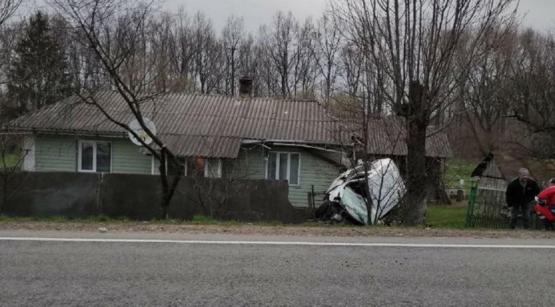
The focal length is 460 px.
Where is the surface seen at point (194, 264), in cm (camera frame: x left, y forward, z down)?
(98, 542, 132)

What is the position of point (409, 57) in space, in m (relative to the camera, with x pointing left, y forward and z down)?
(-3.29, 11.32, -2.38)

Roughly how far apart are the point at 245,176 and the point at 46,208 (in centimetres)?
625

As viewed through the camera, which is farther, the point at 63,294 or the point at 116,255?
the point at 116,255

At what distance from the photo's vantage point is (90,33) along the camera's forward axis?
32.7 feet

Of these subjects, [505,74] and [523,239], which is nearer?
[523,239]

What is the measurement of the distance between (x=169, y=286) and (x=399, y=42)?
8.94 m

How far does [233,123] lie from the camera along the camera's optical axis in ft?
57.9

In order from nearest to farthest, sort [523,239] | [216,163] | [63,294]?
[63,294]
[523,239]
[216,163]

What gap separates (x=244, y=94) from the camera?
21.7m

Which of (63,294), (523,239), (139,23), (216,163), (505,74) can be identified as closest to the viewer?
(63,294)

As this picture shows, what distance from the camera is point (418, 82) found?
11383mm

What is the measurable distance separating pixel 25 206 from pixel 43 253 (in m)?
7.17

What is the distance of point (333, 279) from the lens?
16.0 feet

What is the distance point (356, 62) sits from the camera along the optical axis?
12375 mm

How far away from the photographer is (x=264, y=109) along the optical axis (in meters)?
19.0

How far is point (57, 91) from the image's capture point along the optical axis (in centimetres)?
1482

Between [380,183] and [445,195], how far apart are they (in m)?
12.6

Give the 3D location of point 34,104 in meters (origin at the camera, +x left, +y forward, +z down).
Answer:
(13.93, 26.06, -2.81)

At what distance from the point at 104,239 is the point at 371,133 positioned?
8.24 m

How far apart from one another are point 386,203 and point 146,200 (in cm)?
641

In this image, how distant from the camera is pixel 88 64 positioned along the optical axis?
37.6 feet

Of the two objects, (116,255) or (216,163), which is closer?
(116,255)
